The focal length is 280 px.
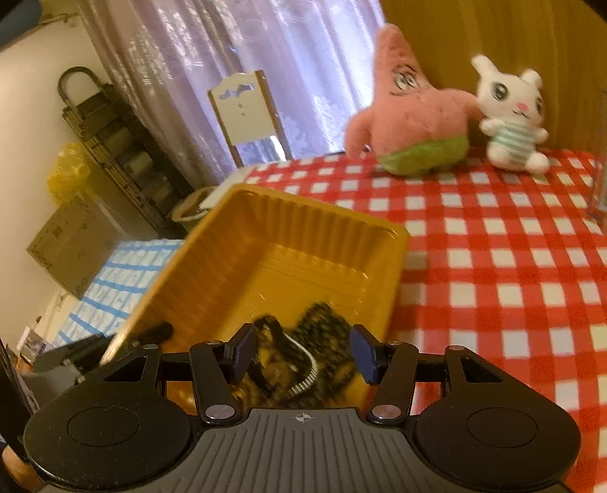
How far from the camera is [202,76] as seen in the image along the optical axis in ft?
4.072

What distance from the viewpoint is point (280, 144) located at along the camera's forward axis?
1419 millimetres

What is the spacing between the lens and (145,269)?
40.24 inches

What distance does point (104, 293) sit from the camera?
103.9 cm

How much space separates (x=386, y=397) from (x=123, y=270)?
133.7 cm

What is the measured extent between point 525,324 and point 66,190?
195.5 centimetres

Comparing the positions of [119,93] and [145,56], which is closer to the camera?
[145,56]

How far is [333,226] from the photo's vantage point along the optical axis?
11.75 inches

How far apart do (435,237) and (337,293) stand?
0.453ft

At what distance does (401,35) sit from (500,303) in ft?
1.232

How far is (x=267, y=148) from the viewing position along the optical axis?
58.14 inches

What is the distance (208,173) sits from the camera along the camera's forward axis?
1.836m

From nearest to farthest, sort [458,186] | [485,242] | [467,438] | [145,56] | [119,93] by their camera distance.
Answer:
[467,438], [485,242], [458,186], [145,56], [119,93]

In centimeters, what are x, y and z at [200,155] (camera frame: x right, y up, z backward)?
(-68.5, 72.0, -172.1)

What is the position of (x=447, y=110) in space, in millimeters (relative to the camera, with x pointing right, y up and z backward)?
(201, 213, -318)

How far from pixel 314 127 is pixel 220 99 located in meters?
0.528

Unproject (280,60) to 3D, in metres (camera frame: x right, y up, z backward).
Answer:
(-0.104, 0.951, -1.090)

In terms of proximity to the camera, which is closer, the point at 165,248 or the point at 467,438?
the point at 467,438

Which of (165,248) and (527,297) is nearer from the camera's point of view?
(527,297)

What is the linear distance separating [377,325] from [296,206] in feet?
0.506

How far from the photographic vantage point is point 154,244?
1.134 meters

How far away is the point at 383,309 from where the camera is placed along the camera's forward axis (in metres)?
0.221

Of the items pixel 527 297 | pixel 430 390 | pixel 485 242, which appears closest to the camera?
pixel 430 390
